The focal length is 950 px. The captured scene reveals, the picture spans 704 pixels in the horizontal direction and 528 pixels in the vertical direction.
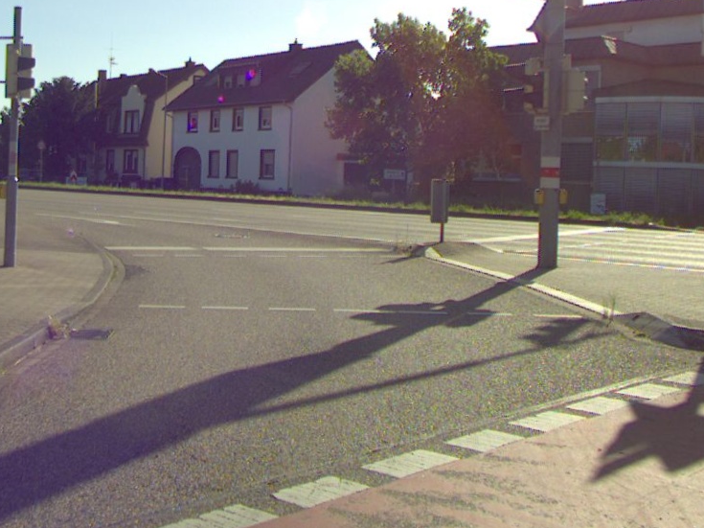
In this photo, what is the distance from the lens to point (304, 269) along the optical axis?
45.0ft

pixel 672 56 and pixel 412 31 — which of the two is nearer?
pixel 412 31

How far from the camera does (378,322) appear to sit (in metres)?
9.66

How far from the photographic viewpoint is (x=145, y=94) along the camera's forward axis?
7436 cm

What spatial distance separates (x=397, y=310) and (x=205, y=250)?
20.5 ft

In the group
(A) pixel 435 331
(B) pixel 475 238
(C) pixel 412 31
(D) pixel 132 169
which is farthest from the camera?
(D) pixel 132 169

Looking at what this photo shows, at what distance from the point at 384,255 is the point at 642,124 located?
4028cm

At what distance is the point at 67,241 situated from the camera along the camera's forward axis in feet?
51.7

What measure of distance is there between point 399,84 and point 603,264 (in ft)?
126

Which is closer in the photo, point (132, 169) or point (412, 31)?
point (412, 31)

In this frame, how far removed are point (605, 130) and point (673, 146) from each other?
3.24m

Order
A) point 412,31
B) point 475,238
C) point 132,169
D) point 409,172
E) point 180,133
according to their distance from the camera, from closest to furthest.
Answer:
point 475,238 → point 412,31 → point 409,172 → point 180,133 → point 132,169

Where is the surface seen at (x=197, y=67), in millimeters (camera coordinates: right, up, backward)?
(-12487, 15454, -76914)

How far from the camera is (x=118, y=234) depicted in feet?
60.0

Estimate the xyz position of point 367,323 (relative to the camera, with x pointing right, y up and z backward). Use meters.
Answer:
(0.11, -0.54, -9.56)

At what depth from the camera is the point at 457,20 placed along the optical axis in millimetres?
54461

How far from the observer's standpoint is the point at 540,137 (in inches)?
2243

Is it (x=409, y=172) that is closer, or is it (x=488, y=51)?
(x=488, y=51)

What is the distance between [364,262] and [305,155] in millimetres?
47155

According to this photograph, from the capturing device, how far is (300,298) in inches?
435

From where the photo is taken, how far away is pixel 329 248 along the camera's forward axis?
1699cm

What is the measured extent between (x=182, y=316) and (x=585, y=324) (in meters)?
3.87

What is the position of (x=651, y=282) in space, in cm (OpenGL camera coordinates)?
(369, -18, -1353)
